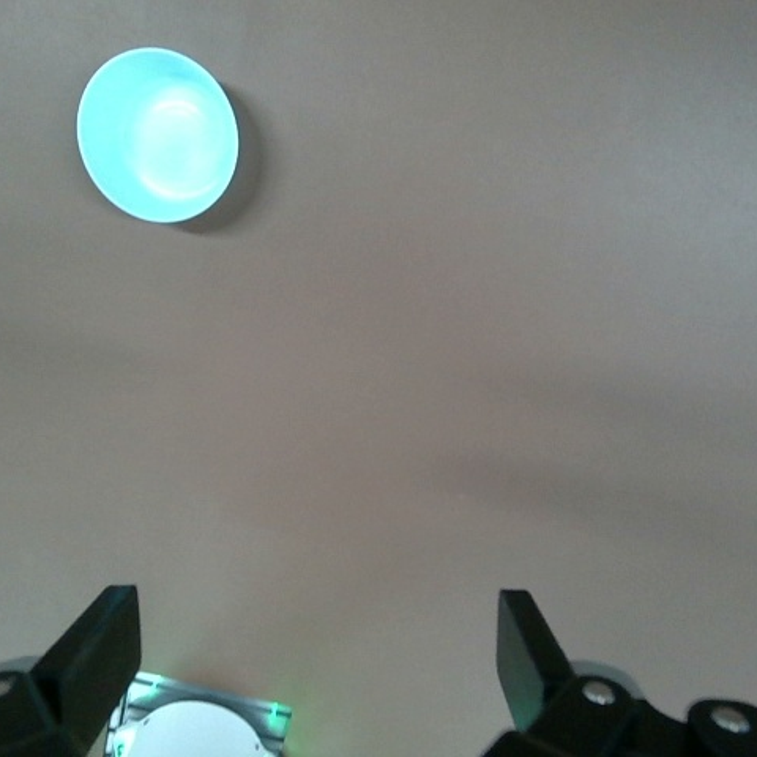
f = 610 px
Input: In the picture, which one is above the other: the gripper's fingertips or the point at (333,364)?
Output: In the picture, the point at (333,364) is above the gripper's fingertips.
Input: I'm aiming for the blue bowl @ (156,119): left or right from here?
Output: Left, that's it.
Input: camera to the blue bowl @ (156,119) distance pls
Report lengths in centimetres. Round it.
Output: The depth is 48 cm.
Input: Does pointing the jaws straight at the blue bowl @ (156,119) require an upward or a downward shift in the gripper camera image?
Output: Should be up.
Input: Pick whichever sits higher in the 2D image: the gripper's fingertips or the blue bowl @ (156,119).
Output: In the 2D image, the blue bowl @ (156,119) appears higher than the gripper's fingertips.
